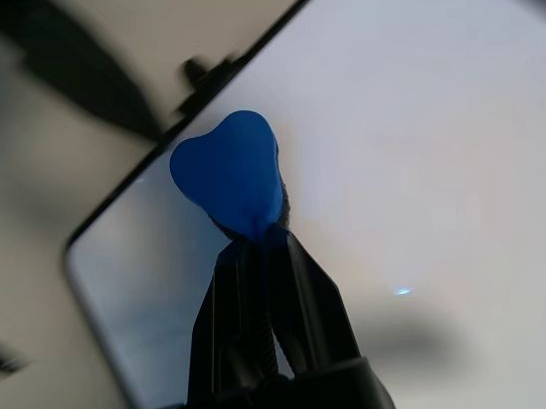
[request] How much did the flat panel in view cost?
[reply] I can't tell from the photo.
[request] Estimate the camera's range to pixel (233, 174). In meters, please.
[reply] approximately 0.130m
[request] is the blue eraser located at (227, 170) closer than 0.3m to the camera
Yes or no?
[reply] yes
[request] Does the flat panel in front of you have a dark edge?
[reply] Yes, the pale panel has a dark edge.
[request] How far off is pixel (461, 76) from whoever took this picture (meters)?
[reply] approximately 0.164m
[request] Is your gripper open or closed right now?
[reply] It is closed on a blue object.
